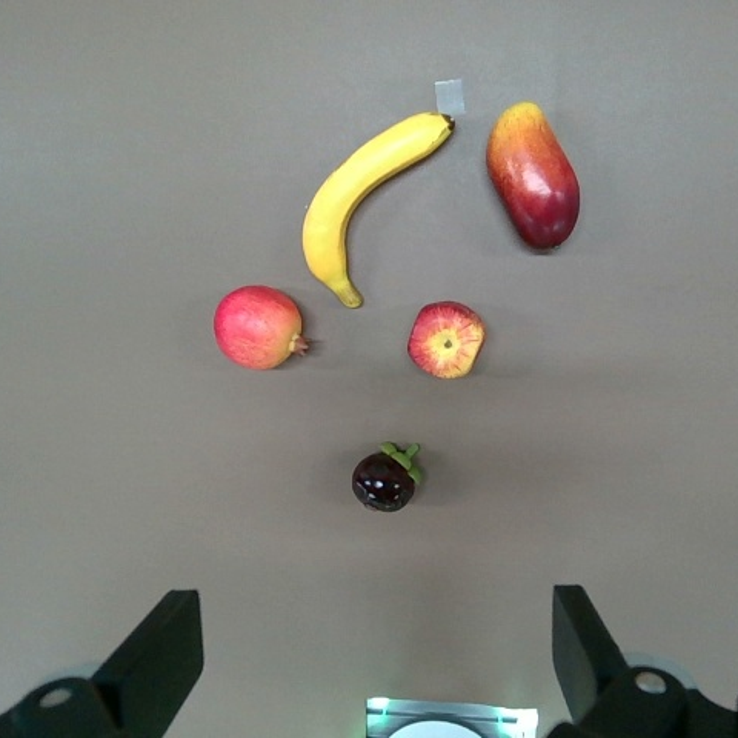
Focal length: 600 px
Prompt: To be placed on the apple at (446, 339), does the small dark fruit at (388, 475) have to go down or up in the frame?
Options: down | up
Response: up

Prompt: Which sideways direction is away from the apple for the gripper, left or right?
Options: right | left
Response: left

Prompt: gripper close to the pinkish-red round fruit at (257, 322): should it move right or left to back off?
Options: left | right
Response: right

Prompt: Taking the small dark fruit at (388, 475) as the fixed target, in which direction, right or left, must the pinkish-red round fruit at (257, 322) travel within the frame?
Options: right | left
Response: right

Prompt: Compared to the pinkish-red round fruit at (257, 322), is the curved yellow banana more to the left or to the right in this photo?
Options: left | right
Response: right

